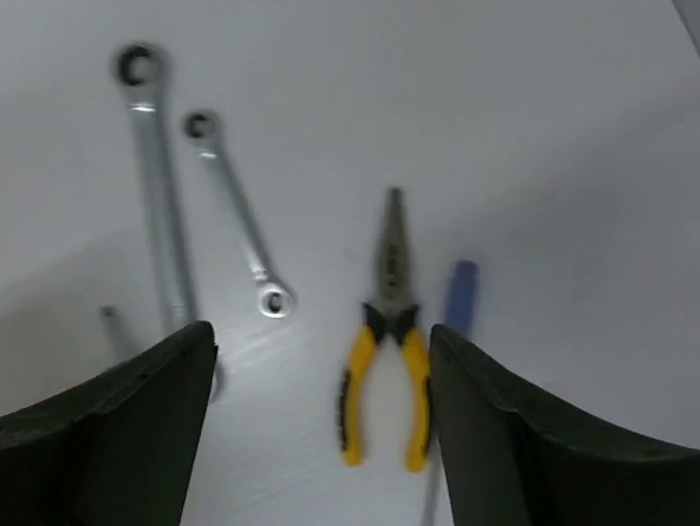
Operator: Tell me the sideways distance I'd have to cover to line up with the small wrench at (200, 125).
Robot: 8.8 cm to the left, more or less.
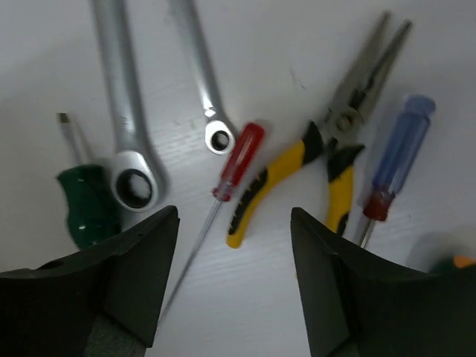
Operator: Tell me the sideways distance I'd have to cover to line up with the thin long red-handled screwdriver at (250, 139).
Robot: 0.9 cm to the right, more or less.
